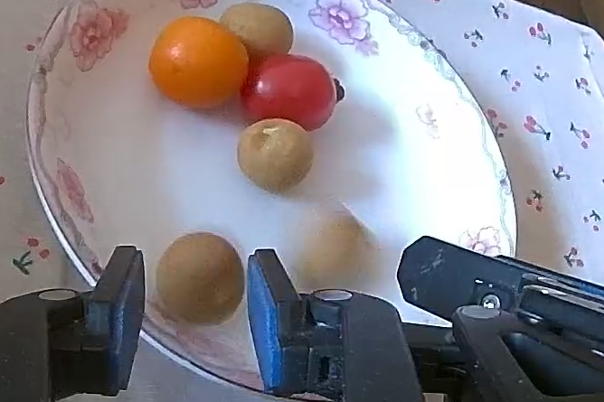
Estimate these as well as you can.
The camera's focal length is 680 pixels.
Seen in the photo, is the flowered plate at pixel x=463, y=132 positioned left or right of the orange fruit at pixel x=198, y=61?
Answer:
right
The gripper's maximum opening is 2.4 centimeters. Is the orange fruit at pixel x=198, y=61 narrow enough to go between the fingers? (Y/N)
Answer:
N
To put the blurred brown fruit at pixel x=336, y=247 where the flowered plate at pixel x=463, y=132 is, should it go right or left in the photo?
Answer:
right
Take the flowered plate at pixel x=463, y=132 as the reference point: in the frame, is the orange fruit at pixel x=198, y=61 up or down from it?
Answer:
up
